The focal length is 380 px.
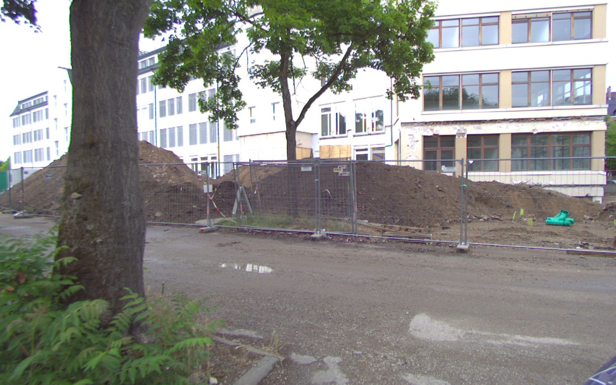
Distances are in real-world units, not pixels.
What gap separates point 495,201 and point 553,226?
428cm

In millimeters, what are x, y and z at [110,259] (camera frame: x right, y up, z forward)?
(-3785, -1234, 7168)

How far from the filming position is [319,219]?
36.8ft

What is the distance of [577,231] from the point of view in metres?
11.6

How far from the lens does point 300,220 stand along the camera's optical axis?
36.4 ft

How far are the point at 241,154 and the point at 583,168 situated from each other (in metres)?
28.7

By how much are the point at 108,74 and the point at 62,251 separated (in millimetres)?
6786

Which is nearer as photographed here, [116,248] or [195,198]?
[116,248]

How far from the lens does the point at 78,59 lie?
8.44ft

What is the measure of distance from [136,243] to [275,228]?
3535 millimetres

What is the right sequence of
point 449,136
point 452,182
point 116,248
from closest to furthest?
1. point 116,248
2. point 452,182
3. point 449,136

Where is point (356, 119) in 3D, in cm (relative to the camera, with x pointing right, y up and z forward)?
(545, 790, 4308)

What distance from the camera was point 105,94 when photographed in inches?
103

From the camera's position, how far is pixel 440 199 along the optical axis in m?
14.5

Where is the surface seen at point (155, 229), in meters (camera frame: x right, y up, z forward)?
(-4.60, -1.08, 11.33)

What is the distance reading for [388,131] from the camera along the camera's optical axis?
3357cm

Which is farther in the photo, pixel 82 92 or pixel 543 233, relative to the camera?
pixel 543 233

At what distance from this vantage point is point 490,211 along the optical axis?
16.3 metres

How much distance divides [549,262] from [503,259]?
760mm

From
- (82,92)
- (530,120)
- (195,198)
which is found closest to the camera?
(82,92)

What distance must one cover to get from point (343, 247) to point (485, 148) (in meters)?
22.0

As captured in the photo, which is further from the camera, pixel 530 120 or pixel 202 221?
pixel 530 120

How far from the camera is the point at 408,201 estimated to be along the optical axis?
14.0m
